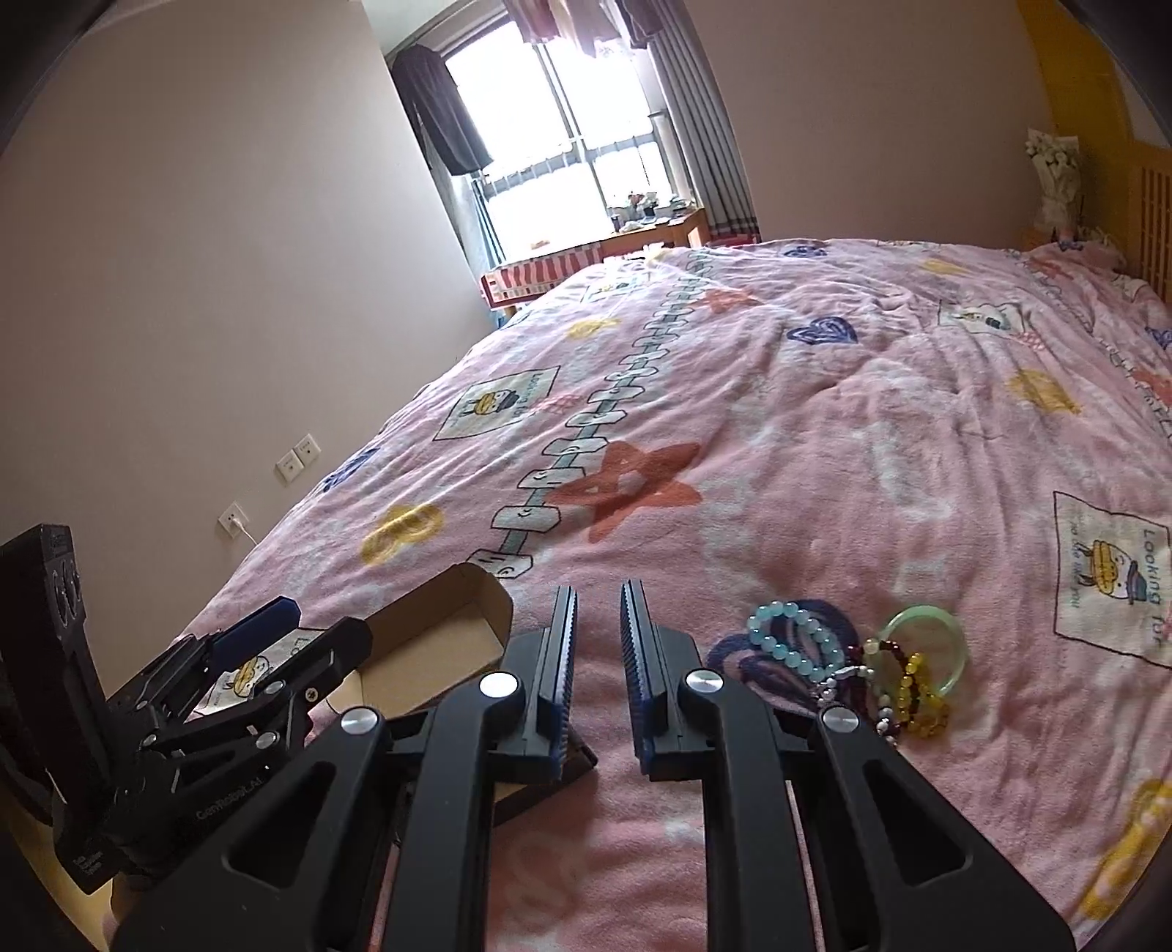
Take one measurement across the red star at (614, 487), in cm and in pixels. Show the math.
Actual span ~ 14.4 cm
Endpoints: (570, 505), (694, 457)
Span in the image = sqrt((694 - 570)**2 + (505 - 457)**2) = 133 px
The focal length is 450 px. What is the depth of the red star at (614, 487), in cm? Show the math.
Depth = focal length * actual span / span in the image = 450 * 14.4 / 133 = 48.7 cm
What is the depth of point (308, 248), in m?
1.277
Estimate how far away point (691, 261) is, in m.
1.092
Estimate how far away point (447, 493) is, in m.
0.562
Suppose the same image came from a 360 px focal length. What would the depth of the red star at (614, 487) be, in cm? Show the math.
Depth = focal length * actual span / span in the image = 360 * 14.4 / 133 = 39.0 cm
